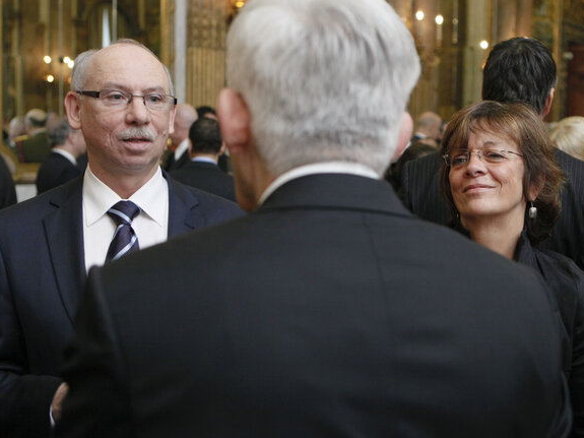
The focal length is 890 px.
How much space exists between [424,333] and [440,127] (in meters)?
10.7

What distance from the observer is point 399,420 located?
1121mm

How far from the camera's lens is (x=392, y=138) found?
49.7 inches

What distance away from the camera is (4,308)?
213 cm

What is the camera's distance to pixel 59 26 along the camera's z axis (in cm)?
864

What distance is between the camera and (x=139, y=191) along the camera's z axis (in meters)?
2.39

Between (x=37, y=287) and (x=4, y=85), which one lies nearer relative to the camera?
(x=37, y=287)

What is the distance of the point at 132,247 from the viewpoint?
230cm

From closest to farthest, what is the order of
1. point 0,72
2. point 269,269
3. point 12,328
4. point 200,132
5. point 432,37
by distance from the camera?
point 269,269 → point 12,328 → point 200,132 → point 0,72 → point 432,37

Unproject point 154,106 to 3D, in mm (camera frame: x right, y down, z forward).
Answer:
(-375, -308, 2452)

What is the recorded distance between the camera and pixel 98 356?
1.10 metres

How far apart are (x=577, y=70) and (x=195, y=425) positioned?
20.4 m

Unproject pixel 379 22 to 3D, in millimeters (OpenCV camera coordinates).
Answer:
(117, -263, 1193)

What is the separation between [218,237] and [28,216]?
121 cm

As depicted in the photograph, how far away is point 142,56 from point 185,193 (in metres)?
0.39

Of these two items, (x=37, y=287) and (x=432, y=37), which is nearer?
(x=37, y=287)

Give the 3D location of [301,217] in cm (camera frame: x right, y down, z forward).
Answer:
(1, 0, 118)

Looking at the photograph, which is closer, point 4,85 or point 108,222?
point 108,222

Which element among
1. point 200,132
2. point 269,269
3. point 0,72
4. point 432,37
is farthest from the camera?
point 432,37

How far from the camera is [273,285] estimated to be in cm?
111

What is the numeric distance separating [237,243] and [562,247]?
6.45ft

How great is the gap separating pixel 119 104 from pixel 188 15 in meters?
7.92

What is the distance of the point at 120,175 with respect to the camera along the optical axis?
2373 millimetres
